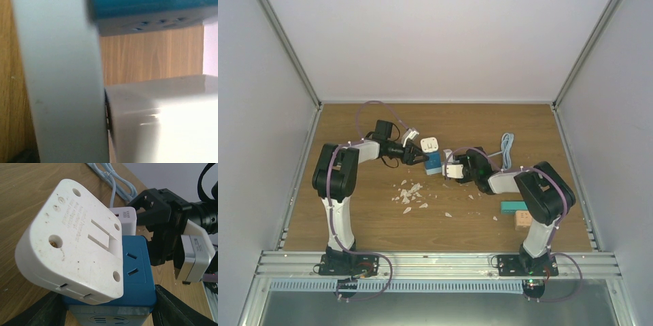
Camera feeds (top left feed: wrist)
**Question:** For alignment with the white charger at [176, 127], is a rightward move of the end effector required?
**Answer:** Yep.

